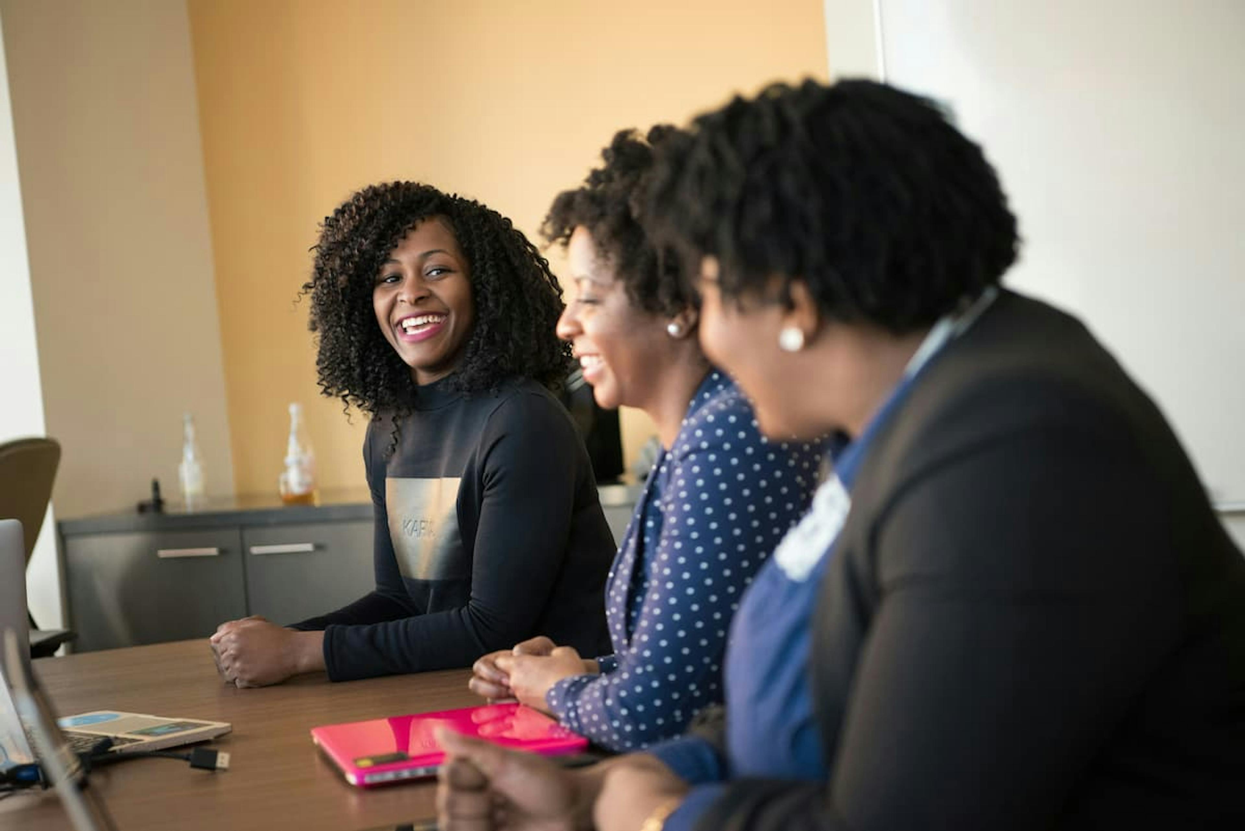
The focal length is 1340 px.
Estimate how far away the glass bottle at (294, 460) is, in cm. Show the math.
Endpoints: (297, 403), (296, 504)
True size ≈ 30.9 cm
Size in pixels = √((297 − 296)² + (504 − 403)²) = 101 px
Depth = focal length × true size / size in pixels = 1340 × 30.9 / 101 = 410.0 cm
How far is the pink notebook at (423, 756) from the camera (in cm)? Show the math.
Endpoints: (328, 759), (566, 728)
True size ≈ 25.3 cm
Size in pixels = √((566 − 328)² + (759 − 728)²) = 240 px
Depth = focal length × true size / size in pixels = 1340 × 25.3 / 240 = 141.3 cm
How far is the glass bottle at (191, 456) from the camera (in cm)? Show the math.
Endpoints: (183, 415), (199, 503)
True size ≈ 28.2 cm
Size in pixels = √((199 − 183)² + (503 − 415)²) = 89 px
Depth = focal length × true size / size in pixels = 1340 × 28.2 / 89 = 424.6 cm
